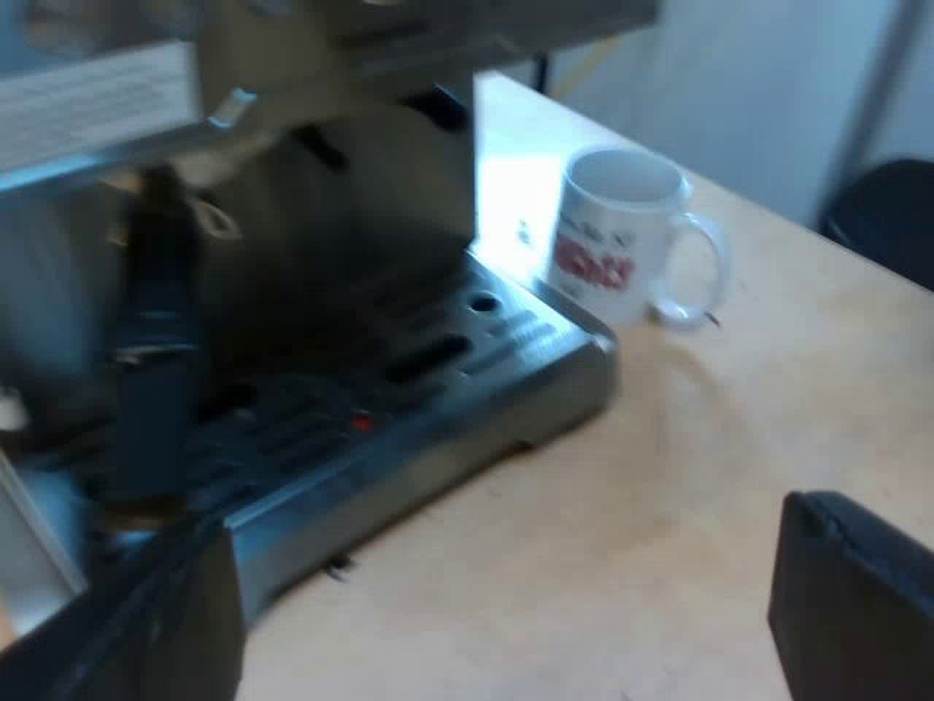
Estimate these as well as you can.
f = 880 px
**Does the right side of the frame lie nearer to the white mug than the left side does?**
yes

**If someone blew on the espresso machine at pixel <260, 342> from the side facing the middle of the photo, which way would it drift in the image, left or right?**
left

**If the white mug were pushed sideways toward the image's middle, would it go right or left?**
left

